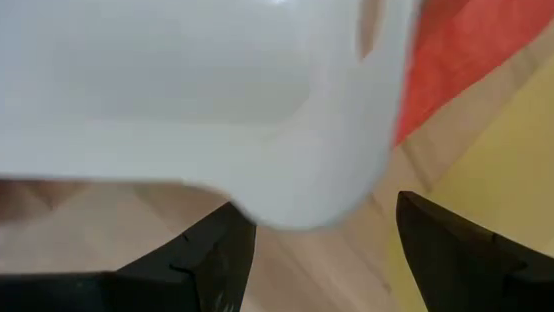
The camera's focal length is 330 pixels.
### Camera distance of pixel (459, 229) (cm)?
7.5 cm

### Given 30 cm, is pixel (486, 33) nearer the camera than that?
yes

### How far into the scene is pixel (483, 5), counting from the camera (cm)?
10.3 cm

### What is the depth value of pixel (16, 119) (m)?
0.144 m

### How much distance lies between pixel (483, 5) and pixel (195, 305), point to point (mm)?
122 mm

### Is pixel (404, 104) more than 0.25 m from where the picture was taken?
no

